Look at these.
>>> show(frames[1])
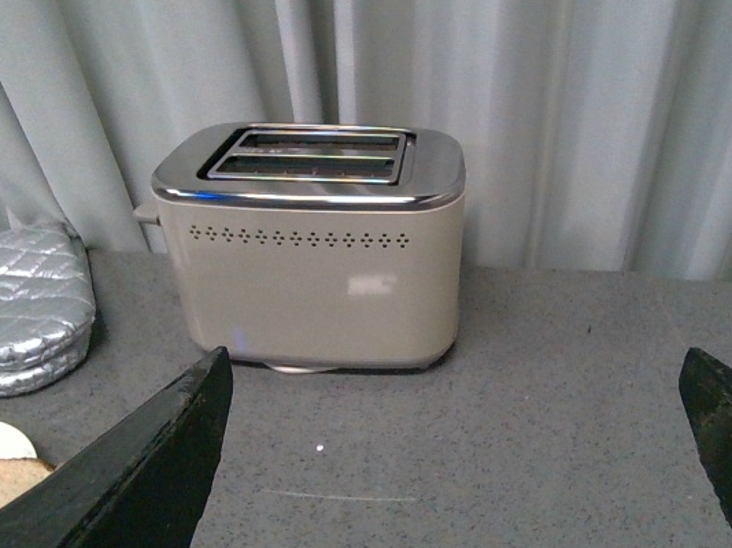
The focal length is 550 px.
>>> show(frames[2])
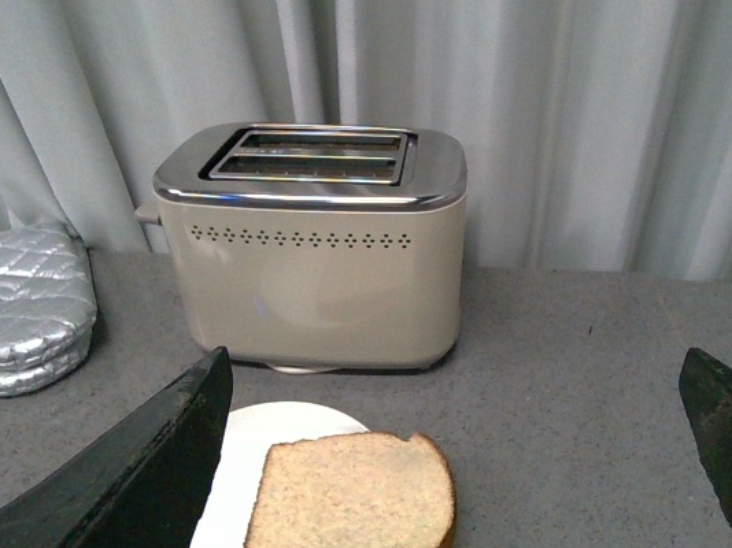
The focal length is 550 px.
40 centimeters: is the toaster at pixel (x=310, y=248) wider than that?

no

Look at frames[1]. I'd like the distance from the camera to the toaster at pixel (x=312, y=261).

Maybe 42.2 centimeters.

